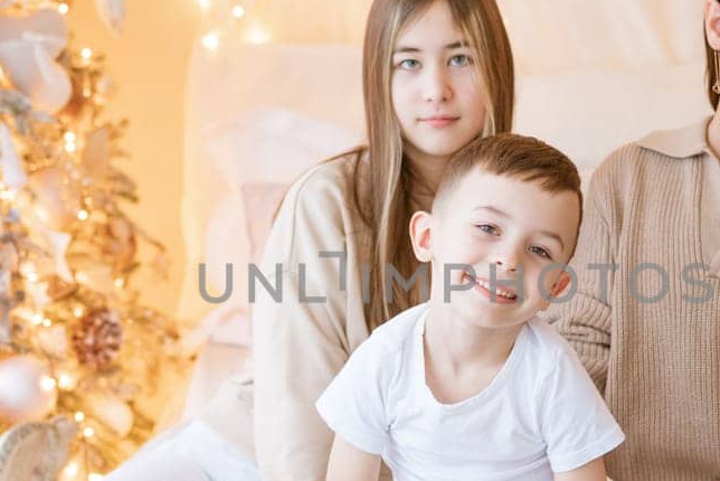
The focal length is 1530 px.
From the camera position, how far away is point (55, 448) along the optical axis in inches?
92.9

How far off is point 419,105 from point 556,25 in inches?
44.6

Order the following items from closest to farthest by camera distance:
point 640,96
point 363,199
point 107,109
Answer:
point 363,199 → point 640,96 → point 107,109

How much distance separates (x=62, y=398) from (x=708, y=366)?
4.49ft

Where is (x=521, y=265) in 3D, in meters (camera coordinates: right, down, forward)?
(0.16, 0.03, 1.54)

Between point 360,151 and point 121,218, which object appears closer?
point 360,151

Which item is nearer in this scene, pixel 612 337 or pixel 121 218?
pixel 612 337

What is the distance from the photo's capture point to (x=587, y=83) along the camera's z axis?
2.67 m

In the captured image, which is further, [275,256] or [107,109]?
[107,109]

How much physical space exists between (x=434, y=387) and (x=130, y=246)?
4.53ft

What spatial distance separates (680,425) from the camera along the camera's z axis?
1782 millimetres

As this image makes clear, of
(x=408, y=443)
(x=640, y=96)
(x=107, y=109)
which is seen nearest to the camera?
(x=408, y=443)

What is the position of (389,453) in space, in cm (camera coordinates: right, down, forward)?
(3, 23, 167)

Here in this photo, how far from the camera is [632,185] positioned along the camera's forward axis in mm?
1881

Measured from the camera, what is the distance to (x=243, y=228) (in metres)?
2.68

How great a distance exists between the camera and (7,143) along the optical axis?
2.58m

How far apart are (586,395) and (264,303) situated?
492 millimetres

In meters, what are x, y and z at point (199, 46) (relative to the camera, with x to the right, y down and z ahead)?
(-0.32, -0.38, 3.06)

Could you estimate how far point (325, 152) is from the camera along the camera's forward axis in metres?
2.70

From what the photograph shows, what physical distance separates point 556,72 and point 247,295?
72cm

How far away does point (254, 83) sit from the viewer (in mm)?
2892

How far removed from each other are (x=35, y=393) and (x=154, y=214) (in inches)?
39.0

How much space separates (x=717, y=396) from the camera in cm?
177
